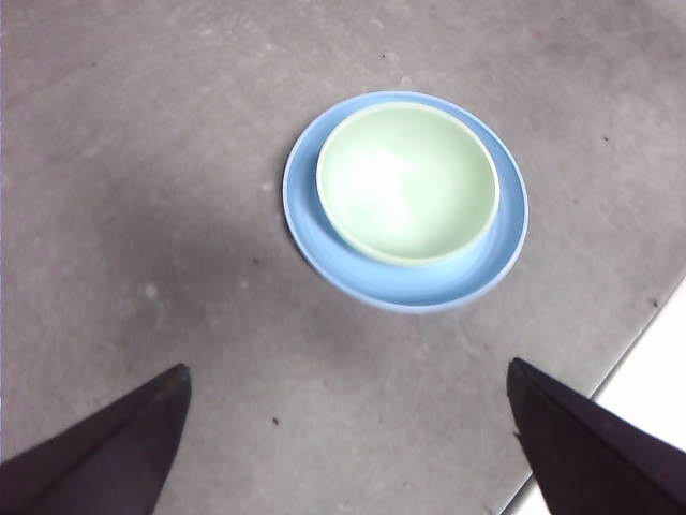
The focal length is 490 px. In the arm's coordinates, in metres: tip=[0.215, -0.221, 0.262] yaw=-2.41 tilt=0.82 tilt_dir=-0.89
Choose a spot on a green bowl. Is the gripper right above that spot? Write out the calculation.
Green bowl: pixel (408, 180)
Going straight down, the gripper lands at: (333, 453)
Offset right in the image ≈ 0.062 m
Offset up in the image ≈ 0.219 m
Image right, in the arm's axes = (cos(yaw), sin(yaw)) = (cos(-2.41), sin(-2.41)) = (-0.744, -0.668)
Image up, in the arm's axes = (-sin(yaw), cos(yaw)) = (0.668, -0.744)
Move = offset right * image right + offset up * image up = 0.062 * (-0.744, -0.668) + 0.219 * (0.668, -0.744) = (0.100, -0.204) m
Target = tip + move = (0.215, -0.221) + (0.100, -0.204) = (0.315, -0.425) m
Length of the move = sqrt(0.100^2 + (-0.204)^2) = 0.227 m
Lined up (within 0.02 m)? 0.227 >= 0.02, so no
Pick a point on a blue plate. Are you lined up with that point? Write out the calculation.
Blue plate: pixel (503, 252)
Going straight down, the gripper lands at: (333, 453)
Offset right in the image ≈ 0.133 m
Offset up in the image ≈ 0.148 m
Image right, in the arm's axes = (cos(yaw), sin(yaw)) = (cos(-2.41), sin(-2.41)) = (-0.744, -0.668)
Image up, in the arm's axes = (-sin(yaw), cos(yaw)) = (0.668, -0.744)
Move = offset right * image right + offset up * image up = 0.133 * (-0.744, -0.668) + 0.148 * (0.668, -0.744) = (0.000, -0.199) m
Target = tip + move = (0.215, -0.221) + (0.000, -0.199) = (0.215, -0.420) m
Length of the move = sqrt(0.000^2 + (-0.199)^2) = 0.199 m
Lined up (within 0.02 m)? 0.199 >= 0.02, so no
